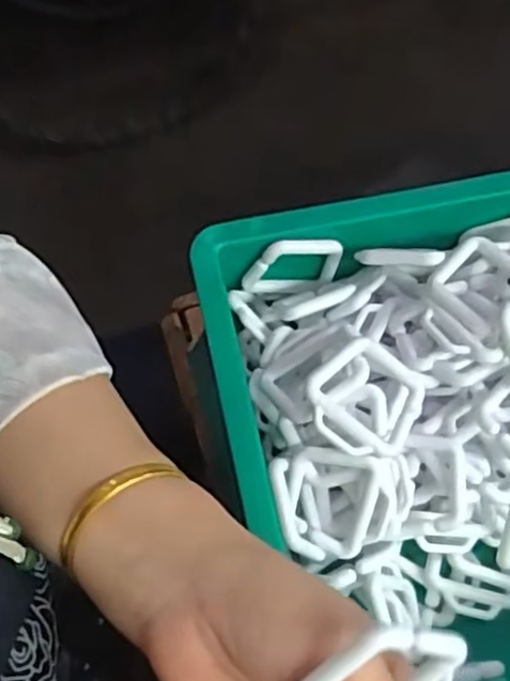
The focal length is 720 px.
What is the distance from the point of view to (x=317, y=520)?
13.96 inches

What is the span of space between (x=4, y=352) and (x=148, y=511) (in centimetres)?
9.2

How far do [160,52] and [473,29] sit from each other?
68.2 centimetres

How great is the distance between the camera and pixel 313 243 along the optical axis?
0.399 meters

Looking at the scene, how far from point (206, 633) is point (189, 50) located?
1469 mm

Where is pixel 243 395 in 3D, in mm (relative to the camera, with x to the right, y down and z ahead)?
(-6, 29, 360)

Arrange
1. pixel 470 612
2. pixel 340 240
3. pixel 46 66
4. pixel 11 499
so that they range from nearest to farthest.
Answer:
pixel 11 499
pixel 470 612
pixel 340 240
pixel 46 66

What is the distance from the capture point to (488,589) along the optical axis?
368mm

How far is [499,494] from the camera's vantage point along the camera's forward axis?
0.347 meters

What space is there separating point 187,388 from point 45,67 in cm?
124.8

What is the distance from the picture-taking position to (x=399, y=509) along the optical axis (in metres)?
0.346

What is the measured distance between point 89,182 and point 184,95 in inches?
10.28

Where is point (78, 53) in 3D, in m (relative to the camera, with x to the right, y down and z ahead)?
(-0.343, -0.538, 1.489)

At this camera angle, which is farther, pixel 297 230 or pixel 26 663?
pixel 297 230

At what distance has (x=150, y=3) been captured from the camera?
149.3 centimetres

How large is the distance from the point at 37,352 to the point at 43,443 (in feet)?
0.137

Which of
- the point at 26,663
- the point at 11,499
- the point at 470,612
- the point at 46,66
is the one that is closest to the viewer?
the point at 11,499

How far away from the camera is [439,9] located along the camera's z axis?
1702 millimetres

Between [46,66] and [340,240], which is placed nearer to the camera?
[340,240]

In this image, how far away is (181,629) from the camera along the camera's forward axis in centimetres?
24.2

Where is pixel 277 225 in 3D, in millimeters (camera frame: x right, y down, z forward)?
(12, -58, 396)

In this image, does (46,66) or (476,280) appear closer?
(476,280)

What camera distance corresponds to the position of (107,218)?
1532 millimetres
